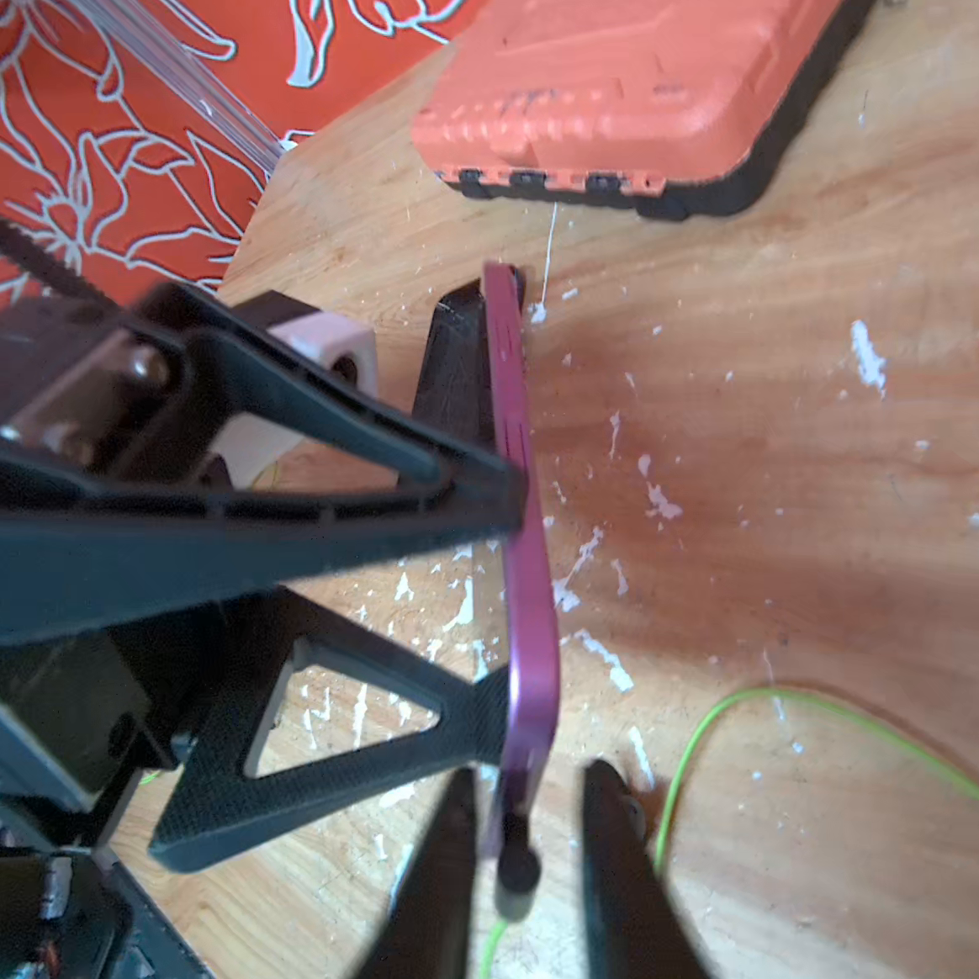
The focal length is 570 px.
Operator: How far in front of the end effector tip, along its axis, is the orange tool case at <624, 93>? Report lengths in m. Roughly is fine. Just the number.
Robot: 0.24
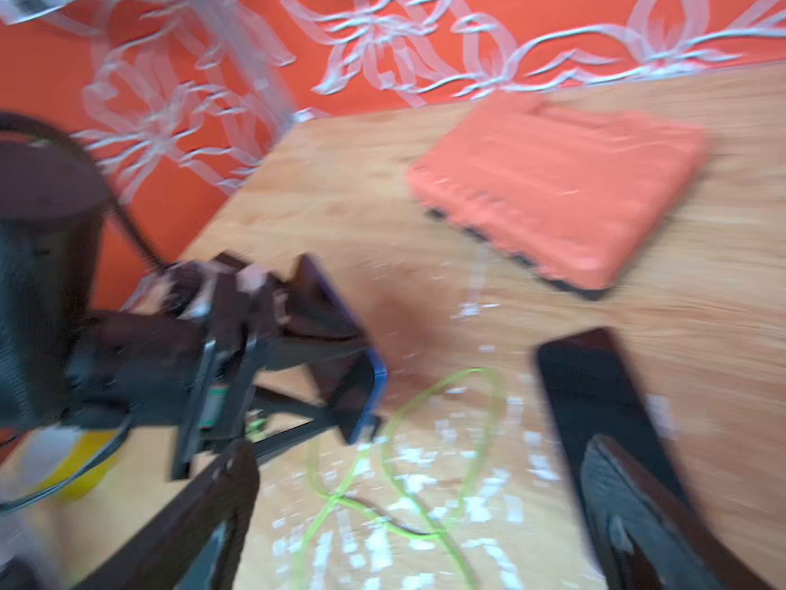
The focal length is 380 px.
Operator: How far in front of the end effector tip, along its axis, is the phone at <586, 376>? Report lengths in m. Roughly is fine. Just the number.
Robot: 0.16
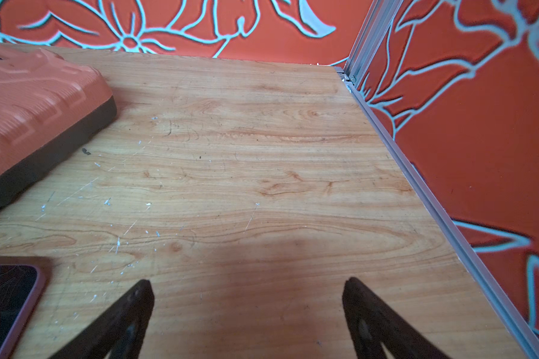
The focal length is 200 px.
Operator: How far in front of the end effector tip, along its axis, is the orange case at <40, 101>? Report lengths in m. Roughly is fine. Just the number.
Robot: 0.12
